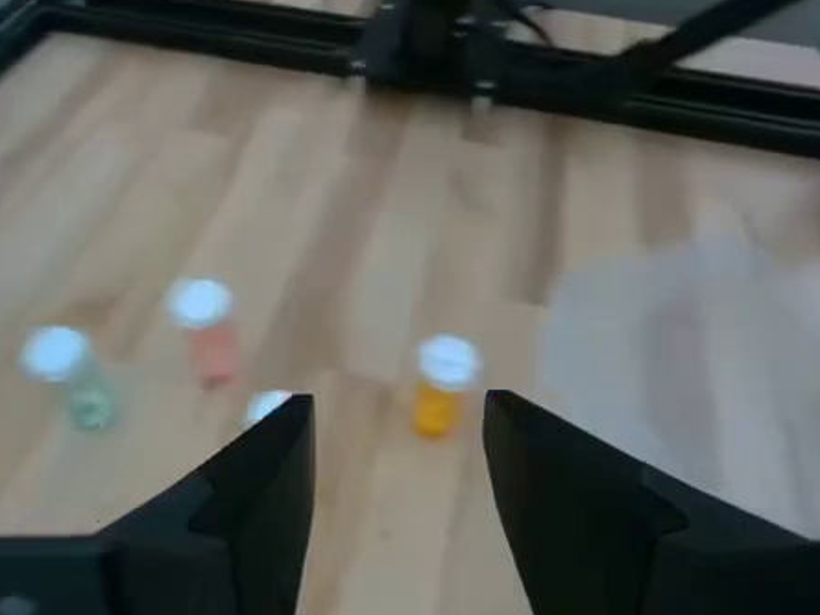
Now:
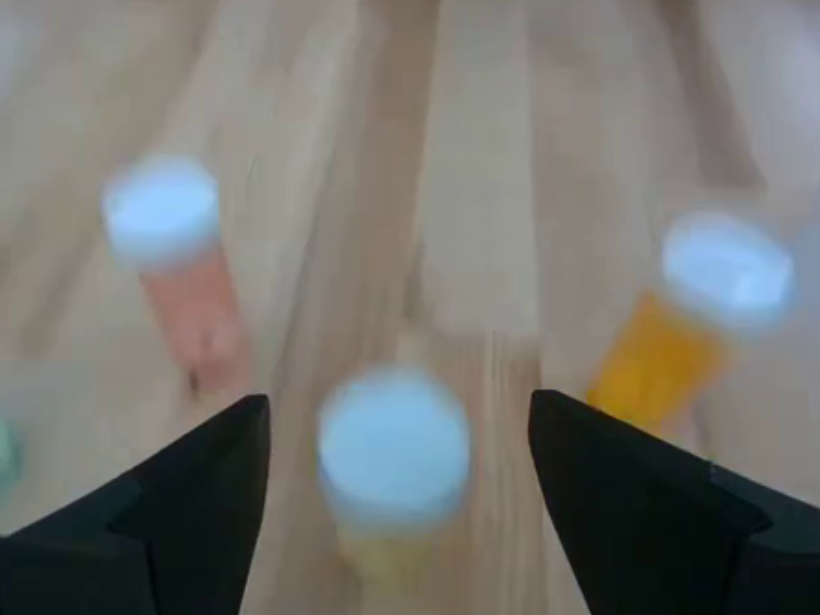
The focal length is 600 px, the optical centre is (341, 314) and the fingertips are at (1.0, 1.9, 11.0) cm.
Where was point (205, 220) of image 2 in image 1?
[219, 313]
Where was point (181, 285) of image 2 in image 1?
[205, 337]
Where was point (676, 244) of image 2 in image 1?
[422, 347]
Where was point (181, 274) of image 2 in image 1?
[206, 331]
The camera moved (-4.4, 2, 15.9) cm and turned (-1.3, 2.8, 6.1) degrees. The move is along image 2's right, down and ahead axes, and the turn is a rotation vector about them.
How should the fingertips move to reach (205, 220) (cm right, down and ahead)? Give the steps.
Match in image 1: (219, 313)
Lens distortion: small
With the camera's turn undone = (219, 313) rotated by (1.3, -2.8, -6.1) degrees = (188, 314)
Parallax in y = 314 − 220 = 94 px
Pixels from centre = 314 − 314 = 0 px
Depth = (focal length × move down − pixels from centre × move ahead) / parallax = (600 × 2 − 0 × 15.9) / 94 = (1200 − 0) / 94 = 1200 / 94 = 12.8 cm
Right of the camera = (x − centre x) × depth / focal length = (205 − 341) × 12.8 / 600 = -2.9 cm
Down from the camera = (y − centre y) × depth / focal length = (220 − 314) × 12.8 / 600 = -2.0 cm
From the fingertips = (right, down, depth) − fingertips = (-2.9, -2.0, 12.8) − (1.0, 1.9, 11.0) = (-3.9, -3.9, 1.8) cm
Between the fingers? no
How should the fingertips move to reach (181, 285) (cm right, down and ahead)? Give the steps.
Match in image 1: (205, 337)
Lens distortion: small
With the camera's turn undone = (205, 337) rotated by (1.3, -2.8, -6.1) degrees = (177, 340)
Parallax in y = 340 − 285 = 55 px
Pixels from centre = 340 − 314 = 26 px
Depth = (focal length × move down − pixels from centre × move ahead) / parallax = (600 × 2 − 26 × 15.9) / 55 = (1200 − 413.4) / 55 = 786.6 / 55 = 14.3 cm
Right of the camera = (x − centre x) × depth / focal length = (181 − 341) × 14.3 / 600 = -3.8 cm
Down from the camera = (y − centre y) × depth / focal length = (285 − 314) × 14.3 / 600 = -0.7 cm
From the fingertips = (right, down, depth) − fingertips = (-3.8, -0.7, 14.3) − (1.0, 1.9, 11.0) = (-4.8, -2.6, 3.3) cm
Between the fingers? no
